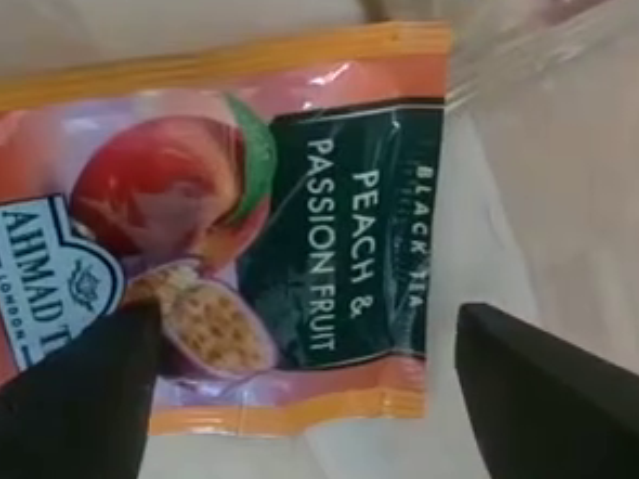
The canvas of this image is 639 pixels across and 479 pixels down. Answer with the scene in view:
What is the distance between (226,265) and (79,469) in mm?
31

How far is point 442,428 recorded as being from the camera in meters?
0.12

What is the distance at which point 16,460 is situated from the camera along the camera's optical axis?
5.9 cm

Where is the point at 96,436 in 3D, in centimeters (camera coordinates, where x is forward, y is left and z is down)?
(7.7, 2.5, 2.2)

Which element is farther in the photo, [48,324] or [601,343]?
[601,343]

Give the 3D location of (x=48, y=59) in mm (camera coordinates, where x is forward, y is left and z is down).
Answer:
(79, 32, -21)

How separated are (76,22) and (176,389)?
0.05 metres

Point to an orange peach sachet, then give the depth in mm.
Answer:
[189,254], 90 mm

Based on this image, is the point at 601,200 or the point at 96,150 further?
the point at 601,200

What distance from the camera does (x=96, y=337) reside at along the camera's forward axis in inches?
3.52

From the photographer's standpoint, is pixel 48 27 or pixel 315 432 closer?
pixel 48 27

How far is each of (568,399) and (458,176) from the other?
32mm

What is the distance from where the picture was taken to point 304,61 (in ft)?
0.27

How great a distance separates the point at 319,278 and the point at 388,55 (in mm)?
30

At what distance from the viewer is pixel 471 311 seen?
106 millimetres

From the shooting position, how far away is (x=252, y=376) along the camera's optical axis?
0.327 ft

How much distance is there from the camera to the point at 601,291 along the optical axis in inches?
4.36

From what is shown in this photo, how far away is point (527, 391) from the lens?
8.8 centimetres
